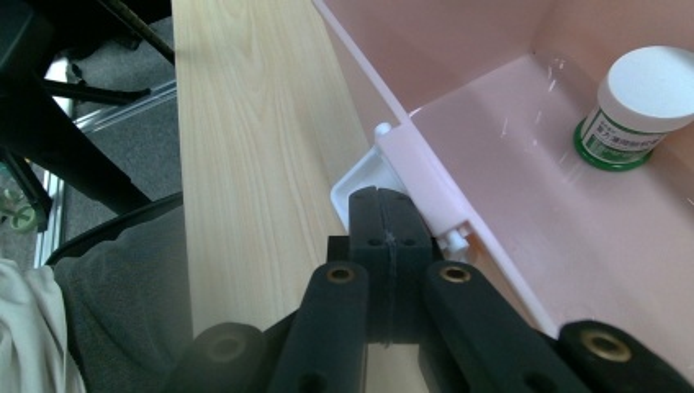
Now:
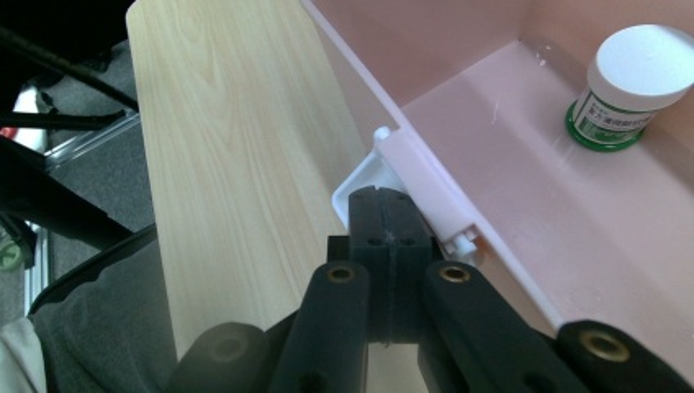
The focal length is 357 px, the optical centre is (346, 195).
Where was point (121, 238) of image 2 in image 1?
[141, 204]
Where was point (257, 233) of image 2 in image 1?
[283, 203]
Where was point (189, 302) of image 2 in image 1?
[210, 262]
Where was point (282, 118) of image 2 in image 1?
[316, 96]
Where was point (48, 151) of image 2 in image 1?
[73, 120]
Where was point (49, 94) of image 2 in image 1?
[80, 66]
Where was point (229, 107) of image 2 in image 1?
[265, 81]
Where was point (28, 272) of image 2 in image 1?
[40, 235]
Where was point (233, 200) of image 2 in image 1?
[261, 170]
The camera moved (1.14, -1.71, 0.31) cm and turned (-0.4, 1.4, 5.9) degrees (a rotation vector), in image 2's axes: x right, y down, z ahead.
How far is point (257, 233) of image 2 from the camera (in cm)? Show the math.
Match in image 1: (283, 203)
Lens distortion: small
Without the rotation = (283, 203) rotated by (0.4, -1.4, -5.9) degrees = (275, 207)
Disparity in y = 207 - 233 = -26 px
Pixels from centre = 207 - 195 = 12 px
Depth = (focal length * move down - pixels from centre * move ahead) / disparity = (357 * (-1.71) - 12 * 0.31) / (-26) = (-610.47 - 3.72) / (-26) = -614.19 / (-26) = 23.6 cm
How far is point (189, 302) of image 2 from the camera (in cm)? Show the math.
Match in image 1: (210, 262)
Lens distortion: small
Without the rotation = (210, 262) rotated by (0.4, -1.4, -5.9) degrees = (208, 274)
Disparity in y = 274 - 302 = -28 px
Pixels from centre = 274 - 195 = 79 px
Depth = (focal length * move down - pixels from centre * move ahead) / disparity = (357 * (-1.71) - 79 * 0.31) / (-28) = (-610.47 - 24.49) / (-28) = -634.96 / (-28) = 22.7 cm
